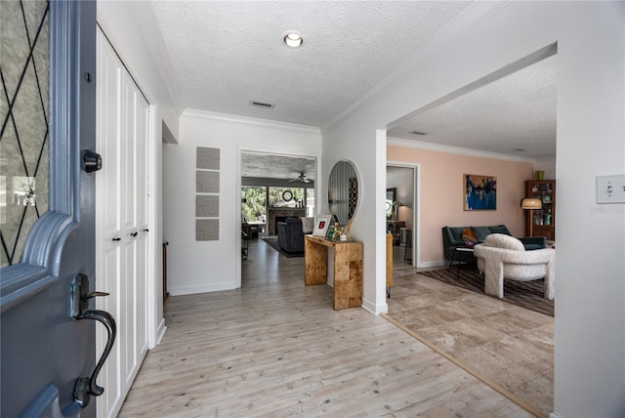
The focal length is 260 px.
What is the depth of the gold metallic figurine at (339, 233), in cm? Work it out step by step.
Endpoints: (337, 222), (337, 241)
Real size: about 25.2 cm
Size in pixels = 241 - 222 = 19 px
Depth = focal length * real size / size in pixels = 260 * 25.2 / 19 = 344.8 cm
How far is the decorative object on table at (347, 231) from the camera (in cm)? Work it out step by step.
Endpoints: (350, 218), (347, 241)
Real size: about 30.5 cm
Size in pixels = sqrt((350 - 347)^2 + (241 - 218)^2) = 23 px
Depth = focal length * real size / size in pixels = 260 * 30.5 / 23 = 344.8 cm
